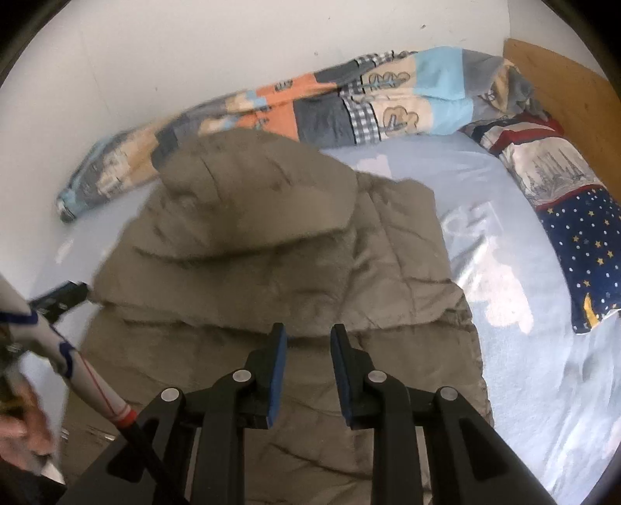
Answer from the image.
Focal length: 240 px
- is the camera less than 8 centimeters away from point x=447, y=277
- No
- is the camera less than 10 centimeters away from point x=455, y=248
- No
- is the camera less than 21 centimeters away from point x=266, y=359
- Yes
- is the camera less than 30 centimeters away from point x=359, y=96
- No
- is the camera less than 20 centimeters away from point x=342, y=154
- No
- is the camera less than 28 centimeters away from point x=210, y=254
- Yes
